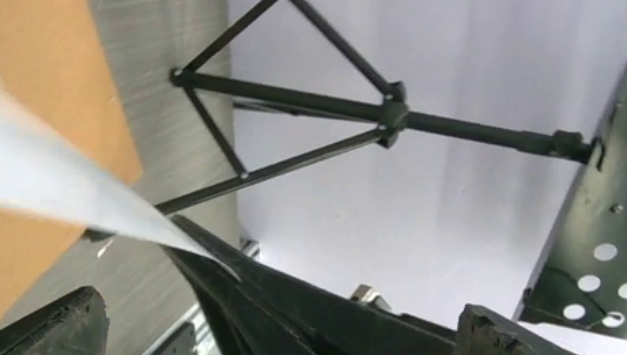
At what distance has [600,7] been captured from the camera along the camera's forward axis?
0.68m

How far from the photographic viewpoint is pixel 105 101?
0.55 metres

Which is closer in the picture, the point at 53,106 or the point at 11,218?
the point at 11,218

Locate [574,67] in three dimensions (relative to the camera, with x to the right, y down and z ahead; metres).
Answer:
(0.303, -0.127, 0.705)

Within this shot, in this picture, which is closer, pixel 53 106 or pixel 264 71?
pixel 53 106

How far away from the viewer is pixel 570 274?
63.0 cm

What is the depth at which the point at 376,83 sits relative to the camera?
2.017ft

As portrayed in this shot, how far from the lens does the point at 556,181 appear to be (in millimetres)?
755

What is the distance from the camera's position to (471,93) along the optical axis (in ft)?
2.49

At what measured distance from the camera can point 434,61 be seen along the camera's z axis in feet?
2.49

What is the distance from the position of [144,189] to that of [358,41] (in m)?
0.34

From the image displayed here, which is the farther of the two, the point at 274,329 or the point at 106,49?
the point at 106,49

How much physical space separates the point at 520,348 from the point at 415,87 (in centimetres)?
69.8

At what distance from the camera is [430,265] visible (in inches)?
33.67

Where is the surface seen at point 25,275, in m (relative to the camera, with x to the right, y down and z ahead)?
(-0.244, 0.083, 0.481)

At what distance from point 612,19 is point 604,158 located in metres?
0.21

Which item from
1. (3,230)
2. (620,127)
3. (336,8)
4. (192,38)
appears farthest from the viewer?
(336,8)

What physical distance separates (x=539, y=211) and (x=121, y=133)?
530 millimetres

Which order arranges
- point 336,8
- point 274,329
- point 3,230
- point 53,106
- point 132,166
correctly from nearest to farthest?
point 274,329
point 3,230
point 53,106
point 132,166
point 336,8

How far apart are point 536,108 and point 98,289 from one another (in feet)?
1.81

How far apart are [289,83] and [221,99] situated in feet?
0.34

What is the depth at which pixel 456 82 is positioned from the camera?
760 millimetres

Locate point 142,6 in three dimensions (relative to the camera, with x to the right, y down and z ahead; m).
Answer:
(-0.172, -0.170, 0.596)
